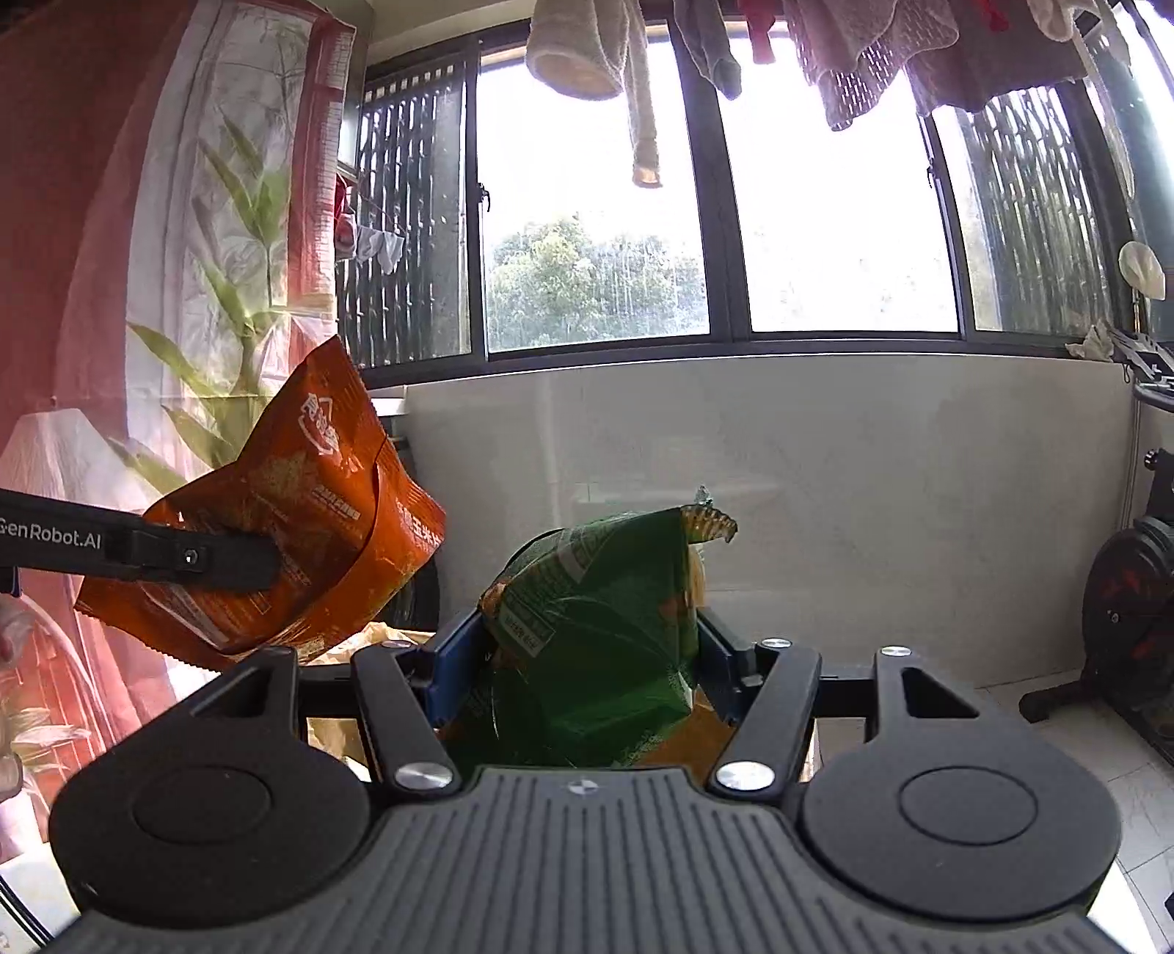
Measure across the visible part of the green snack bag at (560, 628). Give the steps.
True span ≈ 4.9 cm
Endpoints: (479, 609), (694, 662)
Span in the image = sqrt((694 - 479)^2 + (662 - 609)^2) = 221 px
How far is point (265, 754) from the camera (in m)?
0.054
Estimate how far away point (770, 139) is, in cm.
133.0
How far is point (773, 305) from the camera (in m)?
1.413
